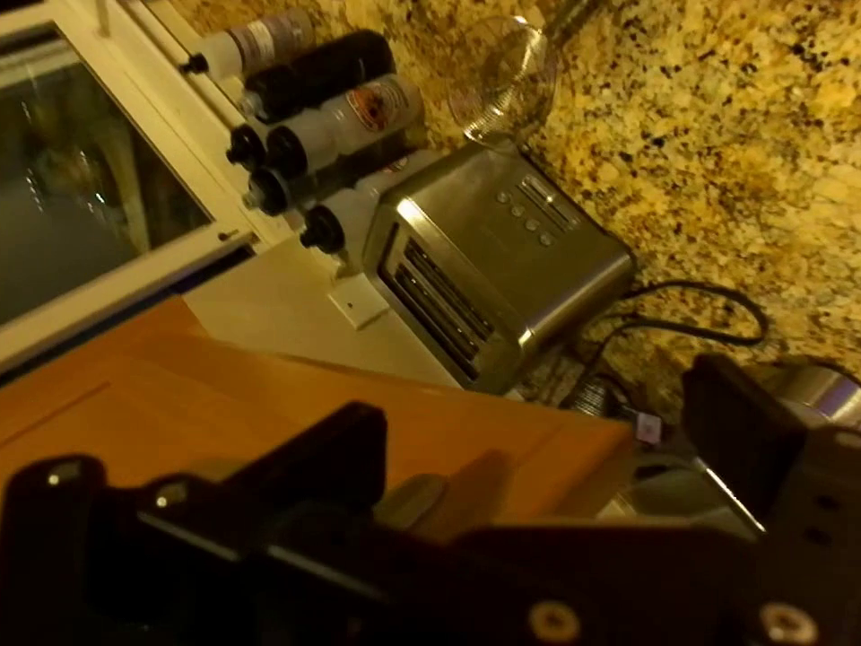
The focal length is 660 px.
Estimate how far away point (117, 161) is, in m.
1.118
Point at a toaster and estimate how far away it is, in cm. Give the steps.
Position in the image: (493, 266)
Edges: (416, 174), (562, 336)
Size in the image = sqrt((562 - 416)^2 + (336 - 174)^2) = 218 px
Physical size ≈ 24.3 cm
Depth = focal length * physical size / size in the image = 660 * 24.3 / 218 = 73.6 cm
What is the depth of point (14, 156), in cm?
108.7
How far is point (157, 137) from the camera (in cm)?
104.5
